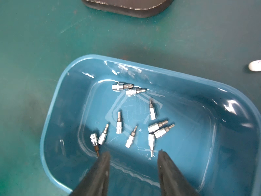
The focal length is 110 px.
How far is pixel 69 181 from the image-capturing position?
144 millimetres

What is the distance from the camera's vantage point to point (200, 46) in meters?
0.19

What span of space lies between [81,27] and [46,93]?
158 mm

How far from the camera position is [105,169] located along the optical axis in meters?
0.08

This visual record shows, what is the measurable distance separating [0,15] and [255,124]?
57.5 centimetres

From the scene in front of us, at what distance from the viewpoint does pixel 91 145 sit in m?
0.21

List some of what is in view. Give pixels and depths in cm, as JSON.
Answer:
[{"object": "storage box", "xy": [62, 101], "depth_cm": 16.7}]

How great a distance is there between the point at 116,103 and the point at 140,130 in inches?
2.44

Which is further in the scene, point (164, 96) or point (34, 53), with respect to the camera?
point (34, 53)

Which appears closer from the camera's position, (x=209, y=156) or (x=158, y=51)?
(x=209, y=156)

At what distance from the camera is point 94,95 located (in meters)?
0.21

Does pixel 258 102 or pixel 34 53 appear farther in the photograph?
pixel 34 53

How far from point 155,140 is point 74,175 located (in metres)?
0.13

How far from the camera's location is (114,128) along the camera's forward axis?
0.20 metres

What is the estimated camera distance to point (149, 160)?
0.609 ft

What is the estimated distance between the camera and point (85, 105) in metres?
0.21

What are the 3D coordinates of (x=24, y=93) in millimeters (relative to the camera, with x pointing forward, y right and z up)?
(251, -246, 10)

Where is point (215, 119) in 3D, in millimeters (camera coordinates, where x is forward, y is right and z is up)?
(173, 133, -31)
